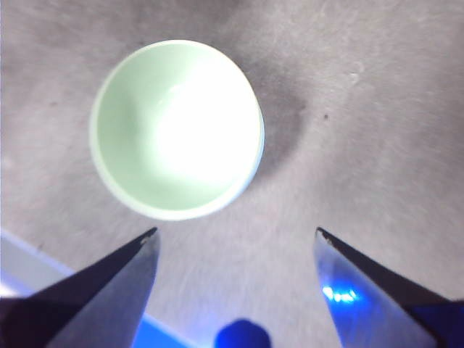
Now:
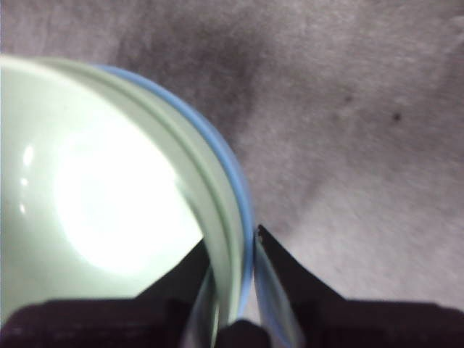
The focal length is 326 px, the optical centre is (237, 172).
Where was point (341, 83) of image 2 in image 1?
[301, 99]
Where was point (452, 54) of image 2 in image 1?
[351, 88]
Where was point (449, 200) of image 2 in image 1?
[352, 158]
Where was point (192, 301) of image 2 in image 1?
on the gripper
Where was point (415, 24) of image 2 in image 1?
[335, 74]
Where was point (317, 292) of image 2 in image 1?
on the gripper
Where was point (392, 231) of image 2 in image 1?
[325, 175]
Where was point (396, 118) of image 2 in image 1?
[326, 116]
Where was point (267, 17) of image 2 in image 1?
[267, 66]
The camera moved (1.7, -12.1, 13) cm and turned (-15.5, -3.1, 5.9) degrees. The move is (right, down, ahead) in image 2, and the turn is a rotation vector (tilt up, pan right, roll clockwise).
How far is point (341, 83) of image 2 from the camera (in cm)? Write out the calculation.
In image 1: (301, 99)
Lens distortion: small
Without the rotation = (301, 99) rotated by (15.5, 3.1, -5.9) degrees = (314, -12)
Shift in y = -12 − 83 = -95 px
Pixels from centre = -12 − 172 = -184 px
Depth = (focal length × move down − pixels from centre × move ahead) ÷ shift = (326 × (-12.1) − (-184) × 13) ÷ (-95) = (-3944.6 − (-2392)) ÷ (-95) = -1552.6 ÷ (-95) = 16.3 cm
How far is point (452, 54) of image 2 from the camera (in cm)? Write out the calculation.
In image 1: (351, 88)
Lens distortion: small
Without the rotation = (351, 88) rotated by (15.5, 3.1, -5.9) degrees = (371, -34)
Shift in y = -34 − 54 = -88 px
Pixels from centre = -34 − 172 = -206 px
Depth = (focal length × move down − pixels from centre × move ahead) ÷ shift = (326 × (-12.1) − (-206) × 13) ÷ (-88) = (-3944.6 − (-2678)) ÷ (-88) = -1266.6 ÷ (-88) = 14.4 cm
